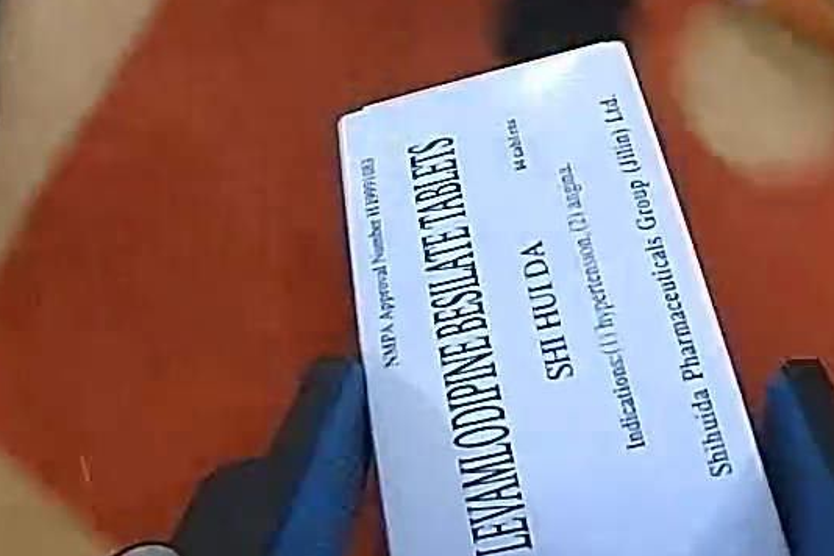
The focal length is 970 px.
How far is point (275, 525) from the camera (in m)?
0.083
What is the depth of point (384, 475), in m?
0.107
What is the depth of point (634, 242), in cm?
12.1
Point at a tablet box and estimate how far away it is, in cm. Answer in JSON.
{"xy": [586, 470], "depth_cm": 10.3}
